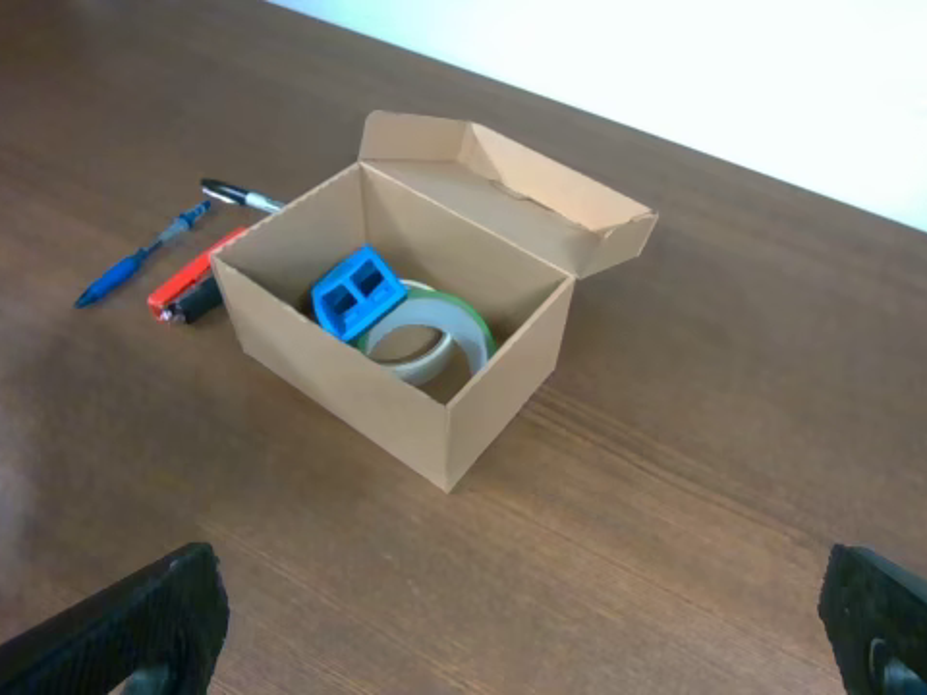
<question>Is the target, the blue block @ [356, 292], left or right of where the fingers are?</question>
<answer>left</answer>
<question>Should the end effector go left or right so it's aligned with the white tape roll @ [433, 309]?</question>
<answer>left</answer>
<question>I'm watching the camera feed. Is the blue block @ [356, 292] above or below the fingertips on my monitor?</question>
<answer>above</answer>
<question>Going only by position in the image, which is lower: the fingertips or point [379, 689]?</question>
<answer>point [379, 689]</answer>
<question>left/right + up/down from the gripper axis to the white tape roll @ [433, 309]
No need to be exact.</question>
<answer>3 inches to the left / 3 inches down</answer>
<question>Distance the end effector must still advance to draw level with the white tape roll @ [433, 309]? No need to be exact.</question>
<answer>about 13 inches</answer>
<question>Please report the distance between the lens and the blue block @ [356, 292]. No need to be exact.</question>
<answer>about 16 inches</answer>
